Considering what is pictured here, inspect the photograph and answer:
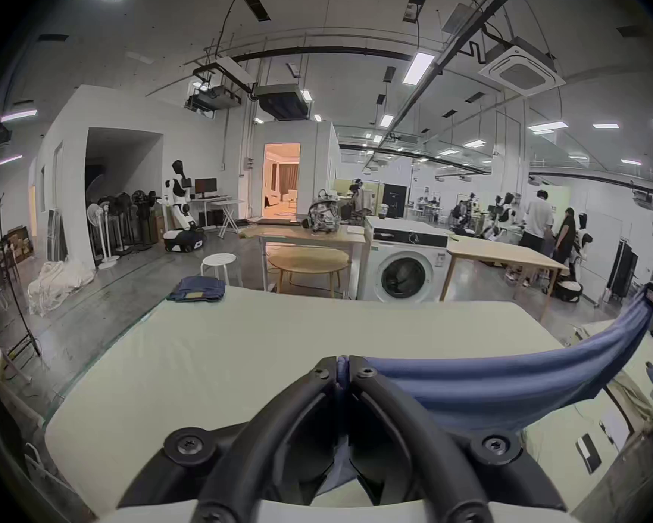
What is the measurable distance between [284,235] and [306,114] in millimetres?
5541

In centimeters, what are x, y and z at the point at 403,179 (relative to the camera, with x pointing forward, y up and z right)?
(735.2, 312.2, 291.0)

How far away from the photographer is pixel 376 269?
5.034 feet

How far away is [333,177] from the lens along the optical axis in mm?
7408

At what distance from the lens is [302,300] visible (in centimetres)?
101.5

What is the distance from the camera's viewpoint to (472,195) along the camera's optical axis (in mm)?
5456

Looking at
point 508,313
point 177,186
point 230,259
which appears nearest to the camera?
point 508,313

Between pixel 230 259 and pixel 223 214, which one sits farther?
pixel 223 214

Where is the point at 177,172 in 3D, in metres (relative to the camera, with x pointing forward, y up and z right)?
(2.815, 1.496, -2.525)

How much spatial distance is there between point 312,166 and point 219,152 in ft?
9.202

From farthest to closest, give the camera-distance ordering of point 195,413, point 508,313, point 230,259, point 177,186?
point 177,186 → point 230,259 → point 508,313 → point 195,413

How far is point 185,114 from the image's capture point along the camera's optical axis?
3614 mm

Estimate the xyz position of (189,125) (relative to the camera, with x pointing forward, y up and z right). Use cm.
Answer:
(387.7, 336.4, -345.0)

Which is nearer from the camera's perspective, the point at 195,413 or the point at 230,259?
the point at 195,413

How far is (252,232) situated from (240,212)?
4.754 metres

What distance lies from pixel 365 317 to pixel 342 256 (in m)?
1.159

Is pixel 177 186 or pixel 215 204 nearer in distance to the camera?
pixel 177 186

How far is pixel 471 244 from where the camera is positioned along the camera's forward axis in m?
1.684

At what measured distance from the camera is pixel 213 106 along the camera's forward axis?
13.968ft

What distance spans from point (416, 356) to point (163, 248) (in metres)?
4.466

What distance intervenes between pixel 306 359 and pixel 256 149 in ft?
22.085

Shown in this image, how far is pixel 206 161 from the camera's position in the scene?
483.2 cm

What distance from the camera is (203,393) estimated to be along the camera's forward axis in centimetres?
45.4
